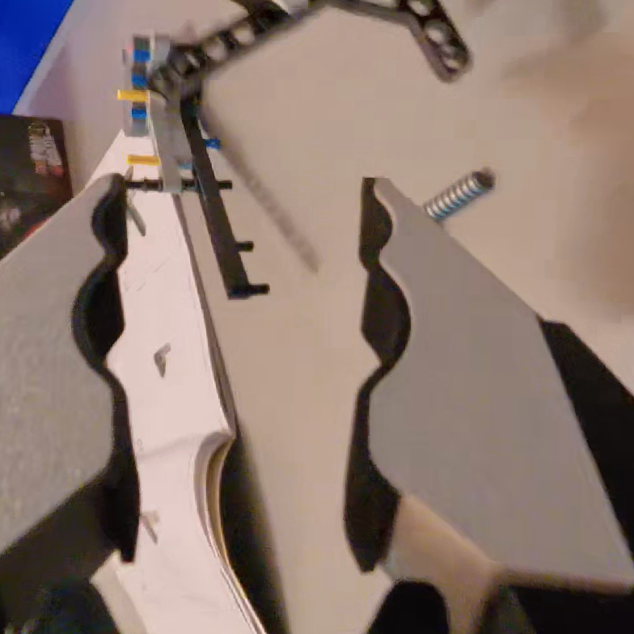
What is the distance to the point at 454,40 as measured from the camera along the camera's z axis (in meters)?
0.152

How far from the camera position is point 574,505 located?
0.074 m

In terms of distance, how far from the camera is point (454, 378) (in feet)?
0.288

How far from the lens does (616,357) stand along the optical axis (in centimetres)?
18.2

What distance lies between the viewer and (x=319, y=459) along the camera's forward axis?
27.5 cm

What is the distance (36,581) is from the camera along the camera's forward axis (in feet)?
0.215
